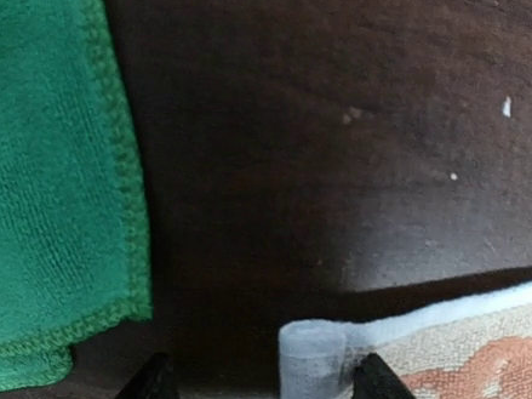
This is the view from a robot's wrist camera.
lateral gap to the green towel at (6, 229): 6.1 centimetres to the left
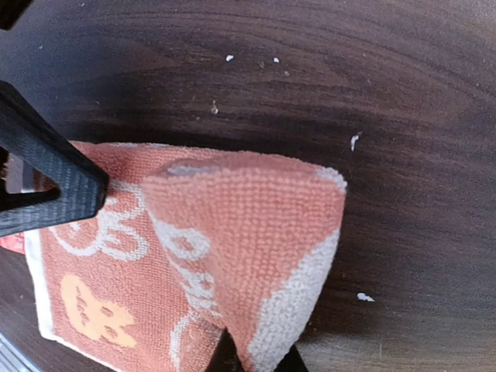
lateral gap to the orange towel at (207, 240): 1.4 centimetres to the left
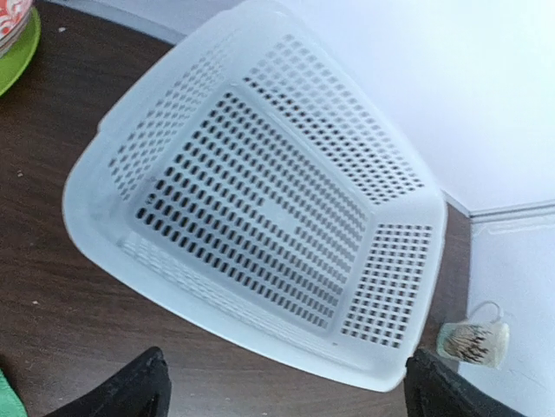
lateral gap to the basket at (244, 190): 4.7 centimetres to the left
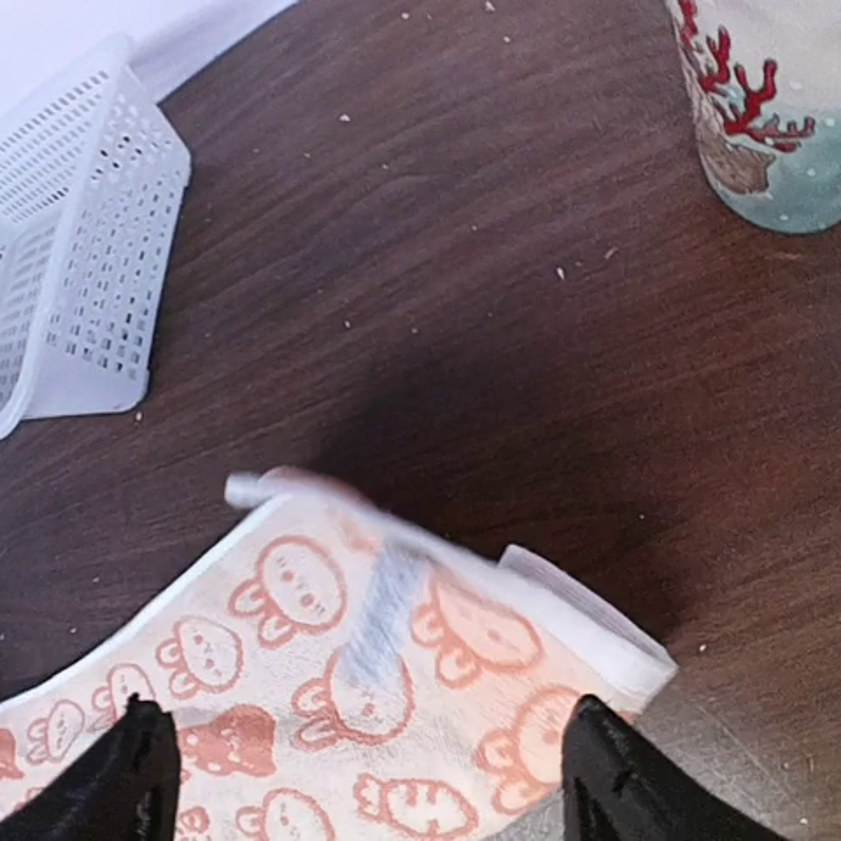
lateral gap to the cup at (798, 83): 11.3 centimetres to the right
